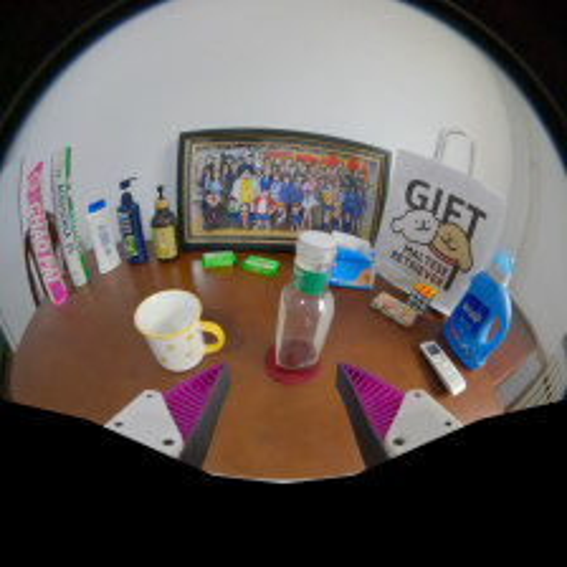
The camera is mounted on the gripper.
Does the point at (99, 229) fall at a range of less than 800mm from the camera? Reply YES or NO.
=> YES
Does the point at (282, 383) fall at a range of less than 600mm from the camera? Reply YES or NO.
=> YES
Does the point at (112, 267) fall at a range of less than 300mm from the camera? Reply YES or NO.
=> NO
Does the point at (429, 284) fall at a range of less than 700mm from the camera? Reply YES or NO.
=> YES
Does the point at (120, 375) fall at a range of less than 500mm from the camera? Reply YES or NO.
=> YES
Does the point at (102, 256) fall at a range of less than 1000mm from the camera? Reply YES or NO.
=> YES
